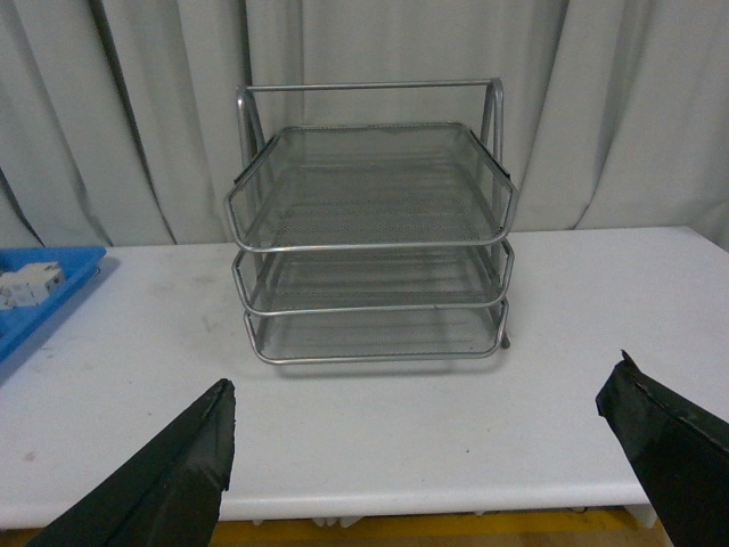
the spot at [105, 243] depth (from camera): 73cm
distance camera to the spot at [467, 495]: 36cm
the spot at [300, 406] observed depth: 44cm
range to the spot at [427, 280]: 61cm
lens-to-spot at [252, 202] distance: 45cm
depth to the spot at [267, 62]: 59cm
